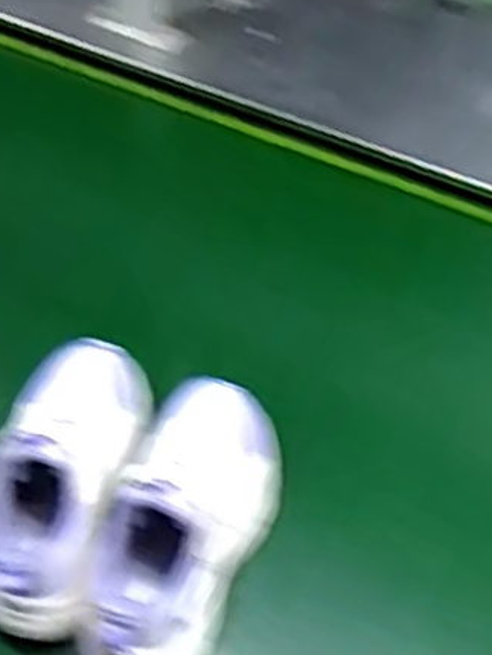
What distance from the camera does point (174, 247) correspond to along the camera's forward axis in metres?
1.144

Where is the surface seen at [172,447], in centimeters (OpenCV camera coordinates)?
(-5.2, 8.6, 70.3)

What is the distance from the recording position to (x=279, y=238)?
1.164 m

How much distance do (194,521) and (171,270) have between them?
1.900 ft

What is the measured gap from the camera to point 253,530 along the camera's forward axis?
0.698 meters

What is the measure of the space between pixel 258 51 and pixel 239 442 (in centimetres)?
49.5

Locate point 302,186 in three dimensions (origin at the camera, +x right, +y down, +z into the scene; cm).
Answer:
(6.2, -15.8, 114.8)

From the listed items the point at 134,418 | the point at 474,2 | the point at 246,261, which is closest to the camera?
the point at 134,418

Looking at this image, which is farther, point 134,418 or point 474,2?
point 474,2

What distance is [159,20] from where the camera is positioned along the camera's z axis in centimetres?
99.4

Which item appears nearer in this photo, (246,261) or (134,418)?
(134,418)

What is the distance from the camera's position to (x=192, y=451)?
0.702 metres

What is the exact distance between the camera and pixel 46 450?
634 mm

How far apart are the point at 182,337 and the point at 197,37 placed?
0.341 metres

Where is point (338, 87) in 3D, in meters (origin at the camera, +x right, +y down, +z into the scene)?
(0.095, -0.248, 1.069)

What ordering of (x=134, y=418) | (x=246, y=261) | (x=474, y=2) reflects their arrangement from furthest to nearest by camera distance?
(x=246, y=261) > (x=474, y=2) > (x=134, y=418)

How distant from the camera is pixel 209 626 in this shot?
0.653 m

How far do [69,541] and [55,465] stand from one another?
5.3 centimetres

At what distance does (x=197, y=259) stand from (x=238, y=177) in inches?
4.09

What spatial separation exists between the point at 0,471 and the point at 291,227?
60.7 cm

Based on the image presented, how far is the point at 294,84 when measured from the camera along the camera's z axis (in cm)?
106.2

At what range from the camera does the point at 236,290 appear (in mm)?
1177
